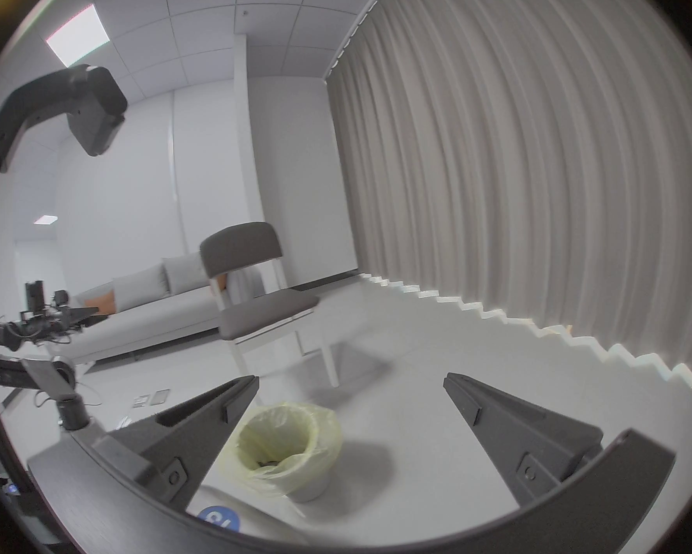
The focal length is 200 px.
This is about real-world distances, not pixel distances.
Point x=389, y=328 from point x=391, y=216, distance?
Somewhere around 3.7 feet.
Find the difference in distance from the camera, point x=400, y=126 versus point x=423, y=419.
2.6 feet, approximately.
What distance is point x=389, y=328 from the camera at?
Roughly 4.3 feet from the viewpoint.
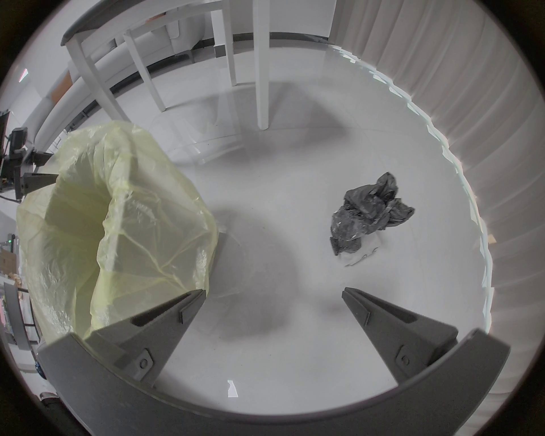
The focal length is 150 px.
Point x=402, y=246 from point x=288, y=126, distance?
Somewhere around 1.5 feet.
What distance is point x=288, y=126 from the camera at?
Roughly 1.4 feet from the viewpoint.
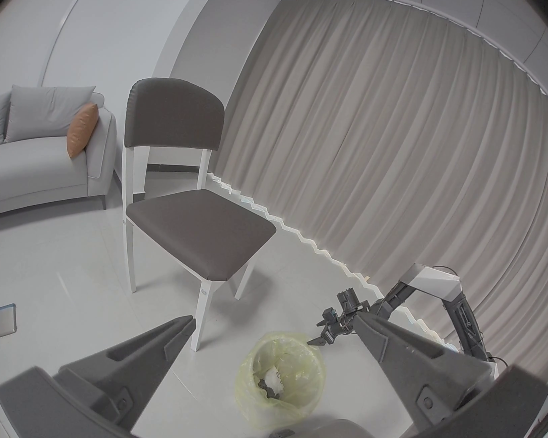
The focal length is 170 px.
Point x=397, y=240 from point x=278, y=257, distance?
Somewhere around 3.3 feet.
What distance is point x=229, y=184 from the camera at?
Roughly 7.1 feet from the viewpoint.
